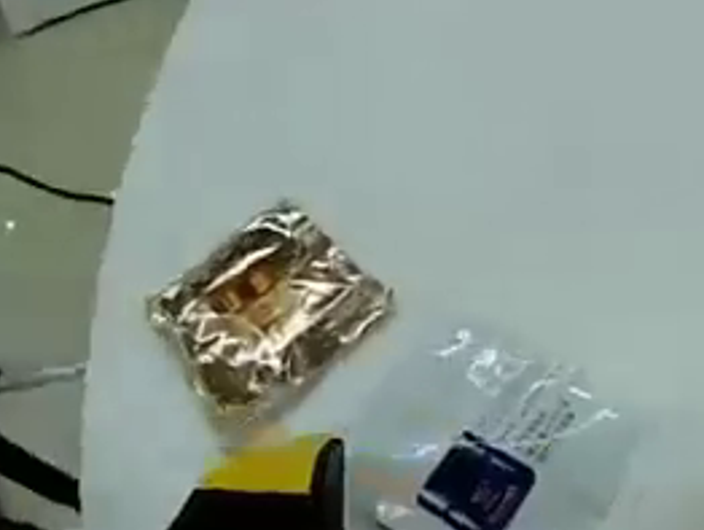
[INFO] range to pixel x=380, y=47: 25 cm
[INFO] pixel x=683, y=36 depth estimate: 21 cm
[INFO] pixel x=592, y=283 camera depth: 15 cm
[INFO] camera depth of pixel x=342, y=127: 22 cm
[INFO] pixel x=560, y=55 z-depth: 22 cm
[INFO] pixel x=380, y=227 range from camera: 19 cm
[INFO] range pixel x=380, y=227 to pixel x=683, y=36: 17 cm
